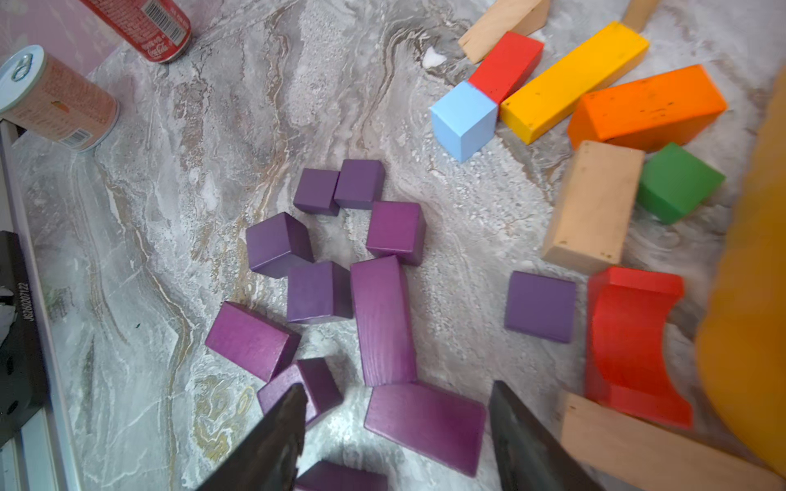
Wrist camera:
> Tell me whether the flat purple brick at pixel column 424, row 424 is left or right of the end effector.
right
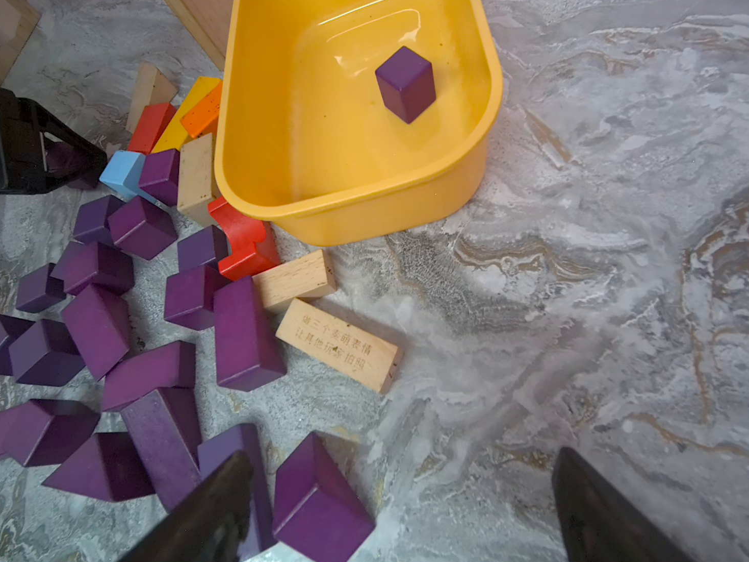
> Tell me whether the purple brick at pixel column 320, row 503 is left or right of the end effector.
left
